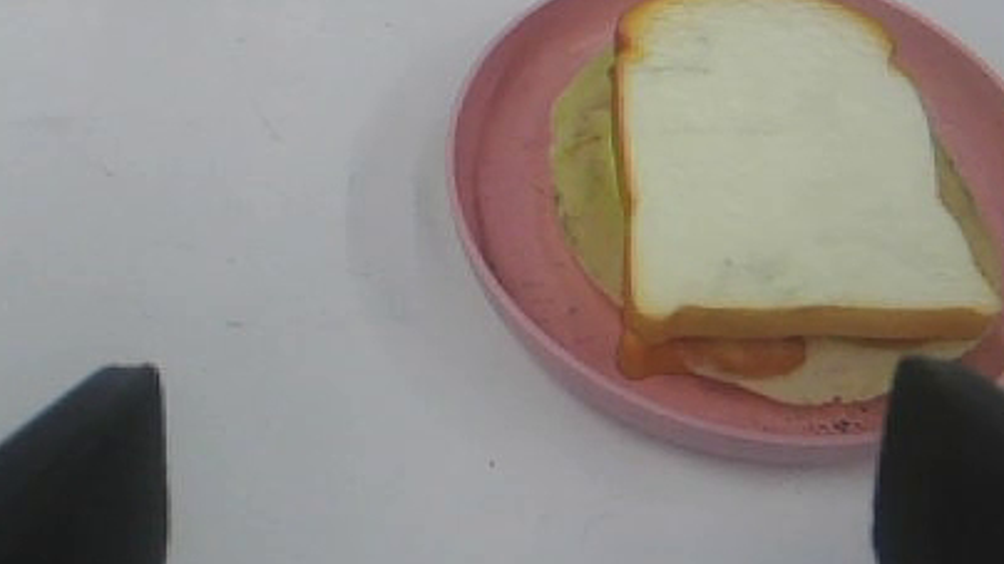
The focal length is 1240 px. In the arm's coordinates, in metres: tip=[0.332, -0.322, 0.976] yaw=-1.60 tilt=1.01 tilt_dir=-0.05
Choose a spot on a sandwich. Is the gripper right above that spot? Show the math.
Sandwich: pixel (786, 190)
Going straight down, the gripper lands: below the image
Gap right in the image ≈ 0.098 m
Gap up in the image ≈ 0.174 m
Image right, in the arm's axes = (cos(yaw), sin(yaw)) = (cos(-1.60), sin(-1.60)) = (-0.029, -1.000)
Image up, in the arm's axes = (-sin(yaw), cos(yaw)) = (1.000, -0.029)
Move = gap right · image right + gap up · image up = 0.098 · (-0.029, -1.000) + 0.174 · (1.000, -0.029) = (0.171, -0.103) m
New position = tip + move = (0.332, -0.322) + (0.171, -0.103) = (0.503, -0.425) m
Length of the move = √(0.171² + (-0.103)²) = 0.200 m
Lined up (within 0.02 m)? 0.200 ≥ 0.02, so no
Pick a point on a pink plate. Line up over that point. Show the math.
Pink plate: pixel (498, 204)
Going straight down, the gripper lands: below the image
Gap right in the image ≈ 0.008 m
Gap up in the image ≈ 0.196 m
Image right, in the arm's axes = (cos(yaw), sin(yaw)) = (cos(-1.60), sin(-1.60)) = (-0.029, -1.000)
Image up, in the arm's axes = (-sin(yaw), cos(yaw)) = (1.000, -0.029)
Move = gap right · image right + gap up · image up = 0.008 · (-0.029, -1.000) + 0.196 · (1.000, -0.029) = (0.196, -0.014) m
New position = tip + move = (0.332, -0.322) + (0.196, -0.014) = (0.528, -0.336) m
Length of the move = √(0.196² + (-0.014)²) = 0.196 m
Lined up already (within 0.02 m)? 0.196 ≥ 0.02, so no
